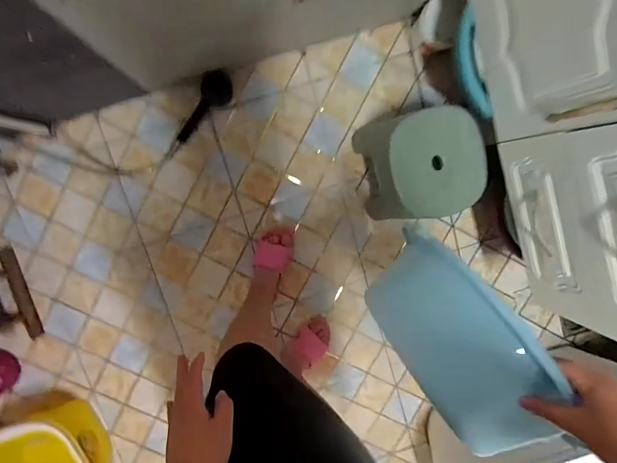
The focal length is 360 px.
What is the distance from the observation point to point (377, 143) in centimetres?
106.7

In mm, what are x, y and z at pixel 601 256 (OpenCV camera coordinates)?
(496, 43, 658)

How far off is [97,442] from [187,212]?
729 mm

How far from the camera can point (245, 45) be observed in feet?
3.158

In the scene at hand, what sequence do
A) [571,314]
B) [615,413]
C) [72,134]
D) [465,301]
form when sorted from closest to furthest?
[615,413]
[465,301]
[571,314]
[72,134]

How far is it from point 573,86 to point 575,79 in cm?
1.1

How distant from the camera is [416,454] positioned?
1.182 metres

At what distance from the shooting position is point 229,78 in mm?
973

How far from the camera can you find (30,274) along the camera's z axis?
3.293ft

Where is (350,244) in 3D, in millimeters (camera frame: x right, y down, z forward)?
(124, 39, 1127)

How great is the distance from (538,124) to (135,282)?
1053mm

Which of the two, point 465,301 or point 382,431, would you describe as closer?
point 465,301

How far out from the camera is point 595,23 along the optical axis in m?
0.545

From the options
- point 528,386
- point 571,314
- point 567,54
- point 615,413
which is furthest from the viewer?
point 571,314

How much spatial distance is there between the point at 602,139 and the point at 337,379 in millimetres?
909

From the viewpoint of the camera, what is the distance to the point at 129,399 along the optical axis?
3.574 ft

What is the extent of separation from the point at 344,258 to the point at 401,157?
1.265ft

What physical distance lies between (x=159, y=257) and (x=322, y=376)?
616 mm

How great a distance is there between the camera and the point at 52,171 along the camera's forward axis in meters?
0.961

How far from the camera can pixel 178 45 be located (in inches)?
33.49

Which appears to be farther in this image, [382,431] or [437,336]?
[382,431]

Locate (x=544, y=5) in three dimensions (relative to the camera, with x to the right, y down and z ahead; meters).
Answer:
(0.378, -0.365, 0.617)

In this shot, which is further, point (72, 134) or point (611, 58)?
point (72, 134)
